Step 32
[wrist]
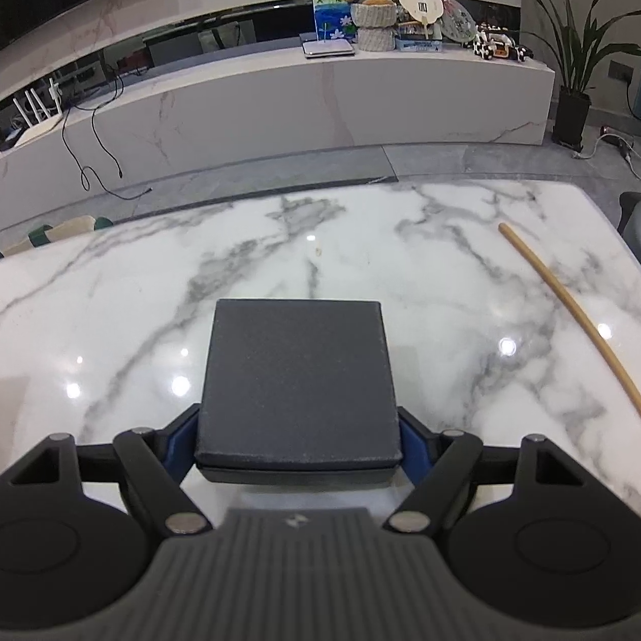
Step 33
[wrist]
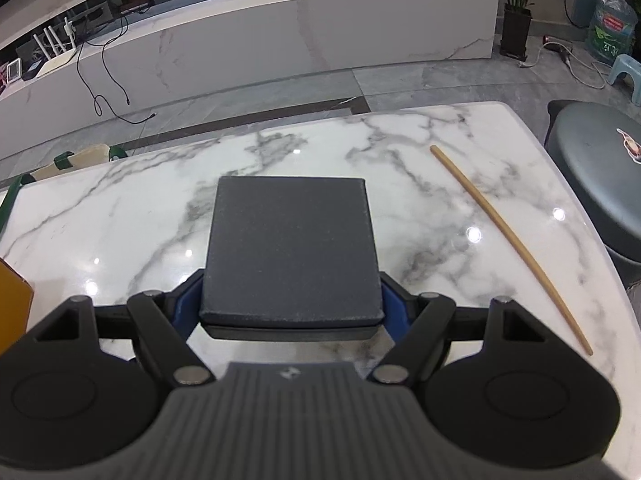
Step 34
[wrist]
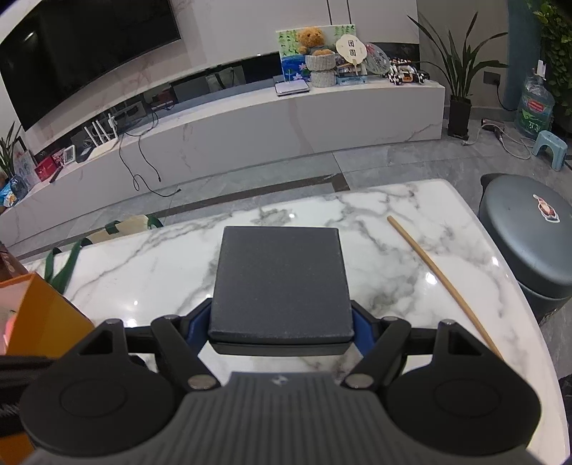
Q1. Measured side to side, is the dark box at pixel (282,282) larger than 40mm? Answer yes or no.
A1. Yes

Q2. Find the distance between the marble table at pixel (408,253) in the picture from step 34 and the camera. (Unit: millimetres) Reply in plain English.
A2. Roughly 279mm.

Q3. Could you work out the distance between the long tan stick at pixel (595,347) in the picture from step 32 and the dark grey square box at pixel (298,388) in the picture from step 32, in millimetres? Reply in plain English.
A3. That's roughly 193mm.

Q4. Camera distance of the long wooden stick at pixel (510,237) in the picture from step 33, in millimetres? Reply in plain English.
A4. It's 219mm away.

